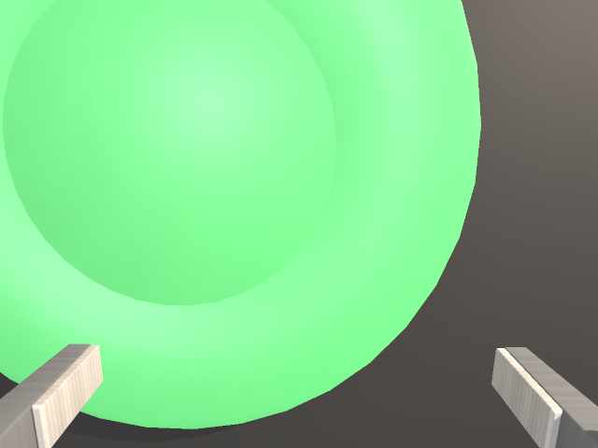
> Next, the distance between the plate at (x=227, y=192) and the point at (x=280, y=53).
6.0cm
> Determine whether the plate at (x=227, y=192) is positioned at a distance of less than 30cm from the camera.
Yep
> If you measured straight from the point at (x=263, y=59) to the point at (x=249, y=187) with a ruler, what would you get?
5.1cm
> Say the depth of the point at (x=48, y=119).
16.5cm
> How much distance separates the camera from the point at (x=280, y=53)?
15.7cm
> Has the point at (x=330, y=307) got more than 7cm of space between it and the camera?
Yep
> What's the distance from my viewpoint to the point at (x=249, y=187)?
16.8cm
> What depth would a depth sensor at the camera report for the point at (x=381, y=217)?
16.1cm
